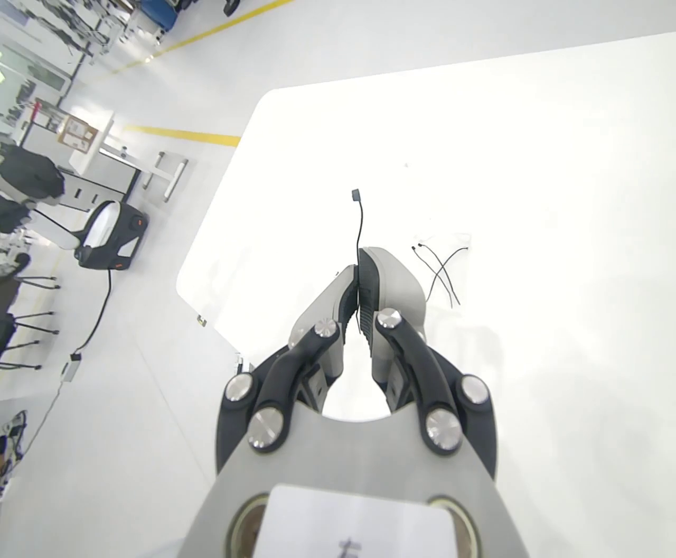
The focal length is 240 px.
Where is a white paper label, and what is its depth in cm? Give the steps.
Pixel: (303, 522)
Edge pixels: (263, 521), (452, 521)
Size in the image = 452 - 263 = 189 px
True size: about 3.5 cm
Depth = focal length * true size / size in the image = 240 * 3.5 / 189 = 4.4 cm
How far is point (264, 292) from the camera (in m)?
0.455
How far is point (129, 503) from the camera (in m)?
1.541
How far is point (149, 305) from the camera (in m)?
2.050
